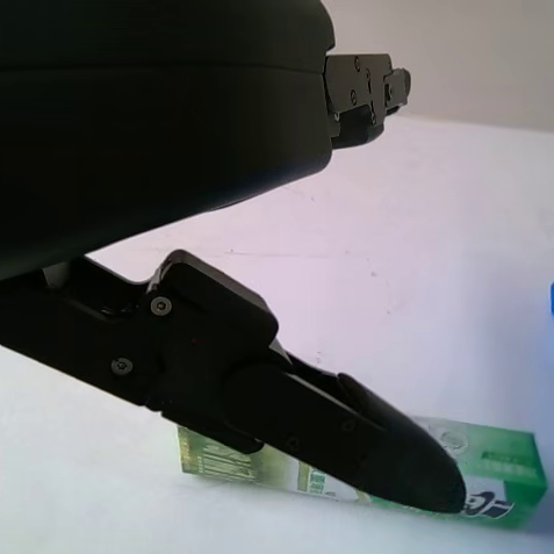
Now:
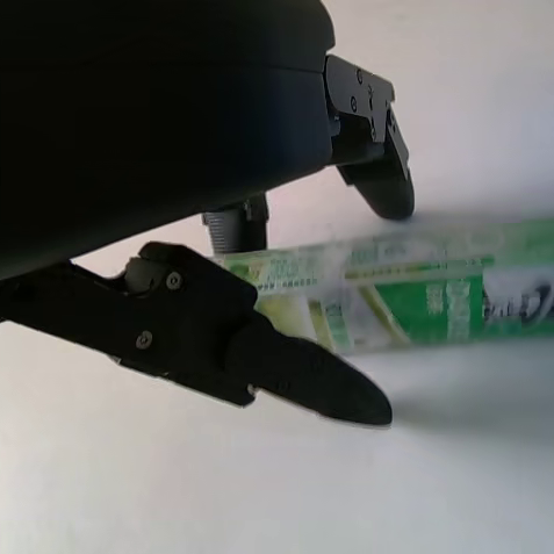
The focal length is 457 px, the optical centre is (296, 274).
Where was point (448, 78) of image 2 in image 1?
[442, 255]
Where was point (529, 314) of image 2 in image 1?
[472, 507]
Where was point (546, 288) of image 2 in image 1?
[490, 494]
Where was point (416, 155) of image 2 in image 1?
[403, 321]
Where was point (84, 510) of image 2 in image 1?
out of view
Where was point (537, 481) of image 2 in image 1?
out of view
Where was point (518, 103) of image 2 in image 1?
[494, 299]
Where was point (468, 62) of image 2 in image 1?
[461, 245]
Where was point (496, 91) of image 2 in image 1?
[478, 281]
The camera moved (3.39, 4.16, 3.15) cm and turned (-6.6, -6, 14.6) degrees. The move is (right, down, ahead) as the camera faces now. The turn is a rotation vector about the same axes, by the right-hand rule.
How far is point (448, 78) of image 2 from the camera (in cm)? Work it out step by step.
In image 1: (442, 255)
Lens distortion: small
With the camera's turn undone = (442, 255) rotated by (6.6, 6, -14.6) degrees = (482, 156)
Disparity in y = 156 − 78 = 78 px
Pixels from centre = 156 − 274 = -118 px
Depth = (focal length × move down − pixels from centre × move ahead) ÷ disparity = (457 × 4.16 − (-118) × 3.15) ÷ 78 = (1901.12 − (-371.7)) ÷ 78 = 2272.82 ÷ 78 = 29.1 cm
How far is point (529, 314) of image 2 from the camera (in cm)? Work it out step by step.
In image 1: (472, 507)
Lens distortion: small
With the camera's turn undone = (472, 507) rotated by (6.6, 6, -14.6) degrees = (567, 398)
Disparity in y = 398 − 314 = 84 px
Pixels from centre = 398 − 274 = 124 px
Depth = (focal length × move down − pixels from centre × move ahead) ÷ disparity = (457 × 4.16 − 124 × 3.15) ÷ 84 = (1901.12 − 390.6) ÷ 84 = 1510.52 ÷ 84 = 18.0 cm
